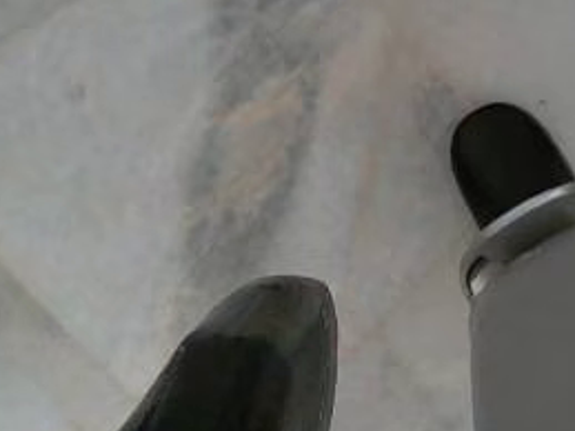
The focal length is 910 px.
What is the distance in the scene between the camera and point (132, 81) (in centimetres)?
65.3

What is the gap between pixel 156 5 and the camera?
25.32 inches

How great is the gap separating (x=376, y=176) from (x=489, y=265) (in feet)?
1.078

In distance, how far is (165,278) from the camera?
66.6 cm

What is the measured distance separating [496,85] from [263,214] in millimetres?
184

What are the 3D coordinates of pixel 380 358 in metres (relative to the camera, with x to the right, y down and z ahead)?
(0.066, 0.101, 0.636)

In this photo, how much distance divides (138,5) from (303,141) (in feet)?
0.477

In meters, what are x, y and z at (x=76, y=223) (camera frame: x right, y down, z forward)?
(-0.148, 0.006, 0.676)

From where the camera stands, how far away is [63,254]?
2.236 ft

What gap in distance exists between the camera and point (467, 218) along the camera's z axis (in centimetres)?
61.0

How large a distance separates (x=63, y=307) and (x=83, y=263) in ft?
0.122

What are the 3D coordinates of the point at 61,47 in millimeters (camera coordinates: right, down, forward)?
(-154, -116, 662)

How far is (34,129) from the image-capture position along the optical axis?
0.674 m

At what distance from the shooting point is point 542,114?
0.592 m

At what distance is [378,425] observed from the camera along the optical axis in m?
0.643

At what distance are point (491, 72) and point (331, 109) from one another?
112mm

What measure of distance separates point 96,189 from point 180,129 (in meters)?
0.076

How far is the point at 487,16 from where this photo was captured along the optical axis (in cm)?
59.4
